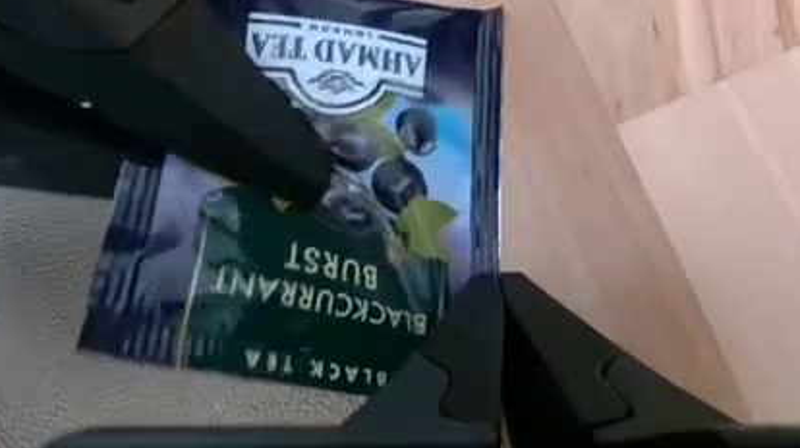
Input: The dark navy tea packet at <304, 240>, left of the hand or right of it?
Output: Left, that's it.
